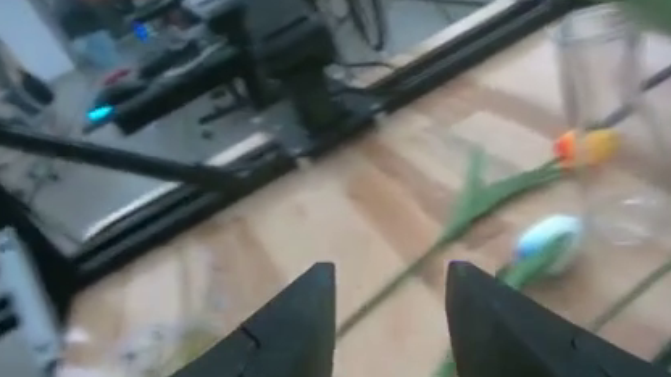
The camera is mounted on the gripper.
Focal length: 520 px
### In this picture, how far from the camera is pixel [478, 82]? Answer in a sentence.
From where the picture was taken, pixel [478, 82] is about 0.617 m away.

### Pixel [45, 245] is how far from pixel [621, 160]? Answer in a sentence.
The distance separating pixel [621, 160] and pixel [45, 245] is roughly 0.578 m.

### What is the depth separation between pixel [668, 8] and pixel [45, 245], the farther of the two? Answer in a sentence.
The offset in depth of pixel [45, 245] relative to pixel [668, 8] is 0.403 m.

